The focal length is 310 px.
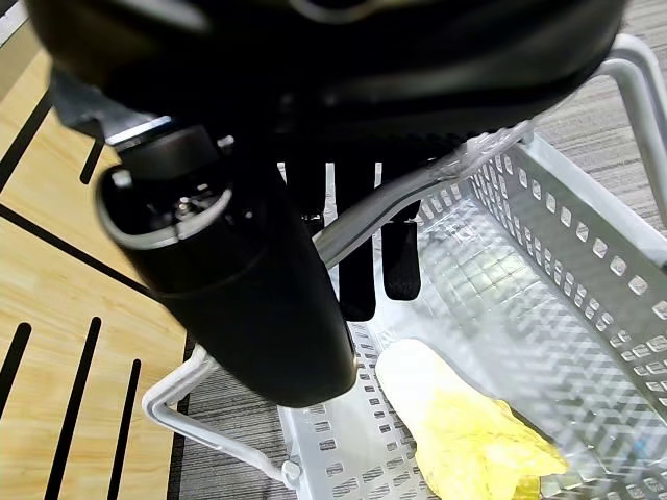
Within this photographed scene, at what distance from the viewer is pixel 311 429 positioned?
0.861 feet

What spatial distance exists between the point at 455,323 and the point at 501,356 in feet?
0.203

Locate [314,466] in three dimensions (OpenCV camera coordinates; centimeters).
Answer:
(-1.4, 15.9, 24.3)

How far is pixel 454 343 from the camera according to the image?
0.388 m

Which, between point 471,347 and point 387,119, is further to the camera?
point 471,347

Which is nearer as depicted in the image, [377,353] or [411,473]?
[411,473]

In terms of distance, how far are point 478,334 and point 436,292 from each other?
0.242ft

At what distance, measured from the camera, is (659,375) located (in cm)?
23.7

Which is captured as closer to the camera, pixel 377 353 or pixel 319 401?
pixel 319 401

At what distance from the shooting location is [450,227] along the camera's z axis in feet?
1.389

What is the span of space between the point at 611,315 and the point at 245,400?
23.04 inches

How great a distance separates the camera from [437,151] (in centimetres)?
7.4

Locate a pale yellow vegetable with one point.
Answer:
(458, 426)

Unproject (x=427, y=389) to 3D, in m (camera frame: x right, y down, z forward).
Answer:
(0.109, 0.149, 0.363)

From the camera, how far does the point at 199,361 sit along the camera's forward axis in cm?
14.6

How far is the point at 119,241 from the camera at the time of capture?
56mm

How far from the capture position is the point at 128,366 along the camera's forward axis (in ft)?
1.704

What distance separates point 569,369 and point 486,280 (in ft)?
0.398
